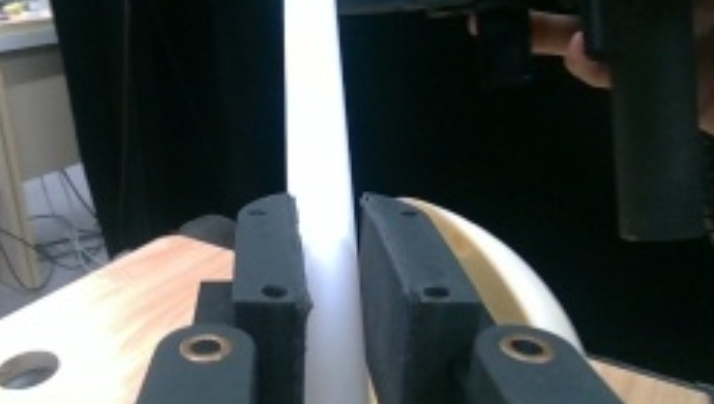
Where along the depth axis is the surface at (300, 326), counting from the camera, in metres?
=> The depth is 0.078m.
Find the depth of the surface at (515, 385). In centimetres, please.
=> Somewhere near 6.7cm.
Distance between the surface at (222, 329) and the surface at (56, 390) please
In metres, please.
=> Estimated: 0.441m.
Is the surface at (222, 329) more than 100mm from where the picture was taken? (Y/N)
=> N.
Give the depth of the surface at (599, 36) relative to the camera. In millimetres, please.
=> Maybe 226mm.
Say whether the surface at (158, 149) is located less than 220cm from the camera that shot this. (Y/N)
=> Y.
